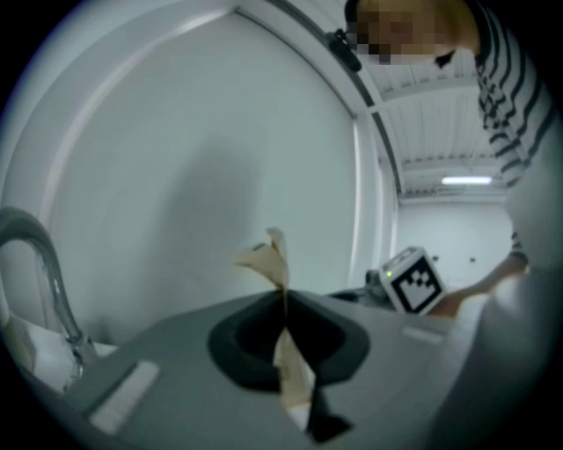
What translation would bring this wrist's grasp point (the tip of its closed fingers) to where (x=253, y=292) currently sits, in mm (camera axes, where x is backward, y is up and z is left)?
(-298, -172, 106)

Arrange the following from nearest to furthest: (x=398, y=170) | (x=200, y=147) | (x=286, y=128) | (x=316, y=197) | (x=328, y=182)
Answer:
1. (x=200, y=147)
2. (x=286, y=128)
3. (x=316, y=197)
4. (x=328, y=182)
5. (x=398, y=170)

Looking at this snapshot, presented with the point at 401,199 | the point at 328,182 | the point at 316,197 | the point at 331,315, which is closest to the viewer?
the point at 331,315

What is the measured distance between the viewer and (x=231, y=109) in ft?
1.131

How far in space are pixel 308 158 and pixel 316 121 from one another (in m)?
0.319

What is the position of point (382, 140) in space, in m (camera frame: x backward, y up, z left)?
(-1.444, 1.216, -1.419)

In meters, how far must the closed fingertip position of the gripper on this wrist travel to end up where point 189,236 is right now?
0.301

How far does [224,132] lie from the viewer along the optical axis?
0.338m

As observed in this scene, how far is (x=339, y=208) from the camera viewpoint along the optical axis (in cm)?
81.7

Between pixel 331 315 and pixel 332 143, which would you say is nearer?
pixel 331 315

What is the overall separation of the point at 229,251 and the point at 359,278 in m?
1.034

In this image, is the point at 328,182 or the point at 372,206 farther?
the point at 372,206

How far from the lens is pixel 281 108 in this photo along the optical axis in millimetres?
488

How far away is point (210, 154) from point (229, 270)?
0.335 meters

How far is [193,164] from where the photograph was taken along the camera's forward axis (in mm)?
289

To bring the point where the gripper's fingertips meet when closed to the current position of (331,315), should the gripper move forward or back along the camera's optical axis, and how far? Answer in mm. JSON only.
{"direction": "back", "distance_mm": 46}

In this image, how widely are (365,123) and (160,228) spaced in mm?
1798

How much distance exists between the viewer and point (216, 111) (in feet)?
1.030

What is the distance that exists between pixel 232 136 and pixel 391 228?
210.0 centimetres

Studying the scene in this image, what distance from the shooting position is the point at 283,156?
499mm

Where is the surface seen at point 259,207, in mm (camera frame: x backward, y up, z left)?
(-429, 56, 76)

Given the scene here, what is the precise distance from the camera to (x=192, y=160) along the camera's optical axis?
28.7 centimetres

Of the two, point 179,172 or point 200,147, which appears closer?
point 179,172

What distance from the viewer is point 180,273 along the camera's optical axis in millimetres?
270

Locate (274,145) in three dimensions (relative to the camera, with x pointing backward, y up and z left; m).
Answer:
(-0.469, 0.309, 0.032)

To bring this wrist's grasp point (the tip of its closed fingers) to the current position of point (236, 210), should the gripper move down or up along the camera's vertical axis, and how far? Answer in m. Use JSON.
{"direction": "up", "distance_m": 0.095}

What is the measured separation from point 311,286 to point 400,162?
262.8cm
